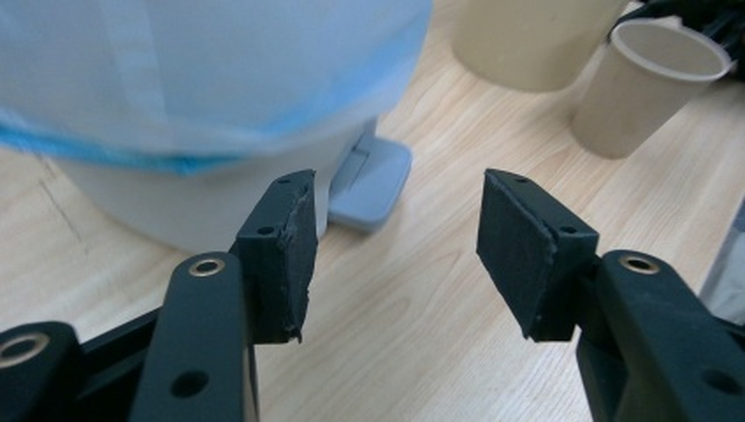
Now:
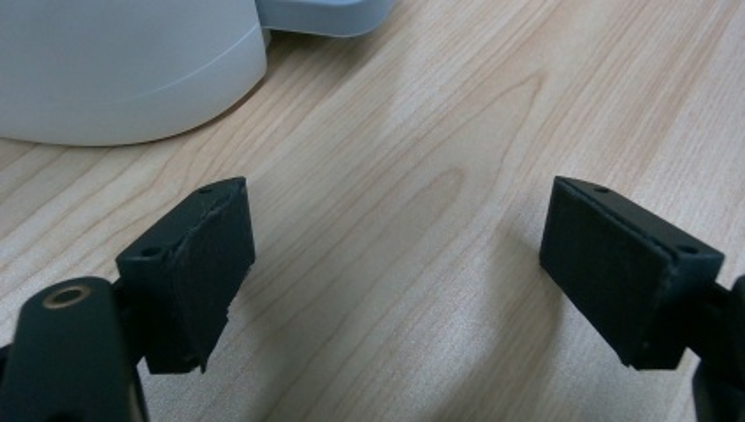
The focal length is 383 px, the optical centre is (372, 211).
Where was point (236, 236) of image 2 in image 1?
on the gripper
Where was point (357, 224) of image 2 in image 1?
[354, 320]
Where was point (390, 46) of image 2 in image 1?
[384, 224]
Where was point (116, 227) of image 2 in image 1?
hidden
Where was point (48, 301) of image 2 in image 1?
on the gripper
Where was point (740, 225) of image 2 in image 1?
[542, 346]
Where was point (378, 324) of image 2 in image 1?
[357, 371]
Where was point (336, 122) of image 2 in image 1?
[350, 264]
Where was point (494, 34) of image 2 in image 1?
[440, 224]
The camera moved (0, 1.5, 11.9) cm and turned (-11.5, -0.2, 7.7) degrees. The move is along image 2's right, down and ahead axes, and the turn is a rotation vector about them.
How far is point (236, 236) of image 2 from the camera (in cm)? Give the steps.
Match in image 1: it moves with the camera, so can't triangulate
Depth ≈ 8.4 cm
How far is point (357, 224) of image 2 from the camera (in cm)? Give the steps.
Match in image 1: (354, 320)
Lens distortion: small
With the camera's turn undone = (354, 320) rotated by (11.5, 0.2, -7.7) degrees = (365, 242)
Shift in y = 242 - 224 = 18 px
Pixels from centre = 242 - 211 = 31 px
Depth = (focal length * move down - pixels from centre * move ahead) / shift = (383 * 1.5 - 31 * 11.9) / 18 = (574.5 - 368.9) / 18 = 205.6 / 18 = 11.4 cm
